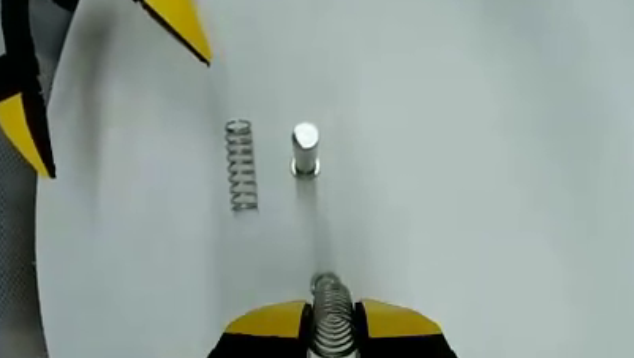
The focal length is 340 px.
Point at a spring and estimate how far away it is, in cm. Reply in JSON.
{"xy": [242, 187], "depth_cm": 18.9}
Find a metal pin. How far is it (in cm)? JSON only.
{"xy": [305, 132], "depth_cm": 14.0}
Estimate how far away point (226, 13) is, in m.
0.22
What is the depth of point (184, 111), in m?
0.20
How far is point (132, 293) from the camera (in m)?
0.17
